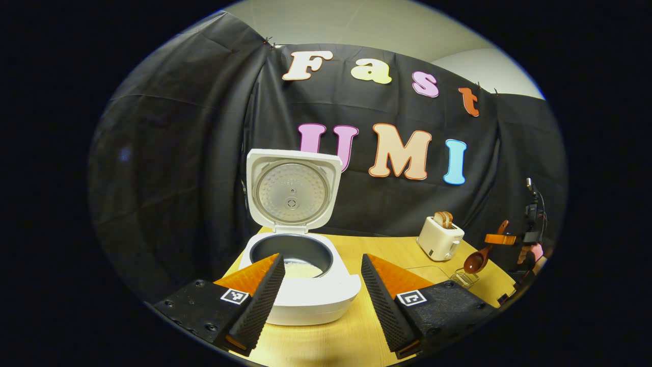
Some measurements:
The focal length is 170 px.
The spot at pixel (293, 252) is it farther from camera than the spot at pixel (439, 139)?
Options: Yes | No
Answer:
No
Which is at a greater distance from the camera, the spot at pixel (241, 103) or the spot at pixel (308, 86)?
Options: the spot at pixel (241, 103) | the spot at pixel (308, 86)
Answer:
the spot at pixel (308, 86)
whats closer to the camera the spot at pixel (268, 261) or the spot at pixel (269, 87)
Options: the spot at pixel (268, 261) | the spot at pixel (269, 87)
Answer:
the spot at pixel (268, 261)
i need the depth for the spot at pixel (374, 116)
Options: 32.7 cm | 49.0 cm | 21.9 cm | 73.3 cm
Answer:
73.3 cm
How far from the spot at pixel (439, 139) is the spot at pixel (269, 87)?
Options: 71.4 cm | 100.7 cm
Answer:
100.7 cm
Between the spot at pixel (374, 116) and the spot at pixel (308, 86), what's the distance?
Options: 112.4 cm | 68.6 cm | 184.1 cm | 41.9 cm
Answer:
41.9 cm
